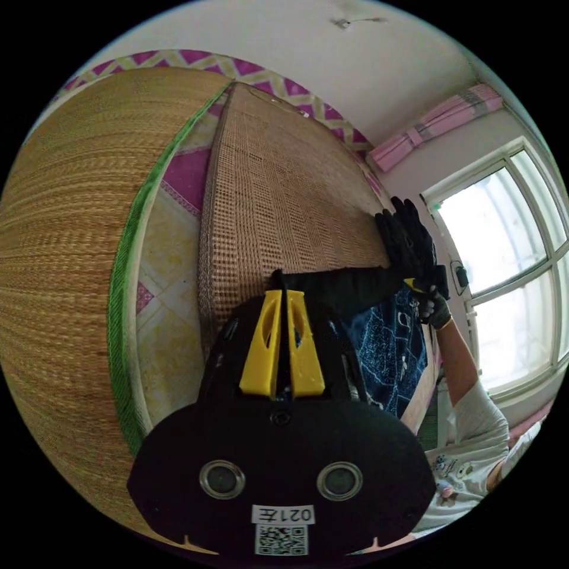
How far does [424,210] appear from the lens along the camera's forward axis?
1388 mm
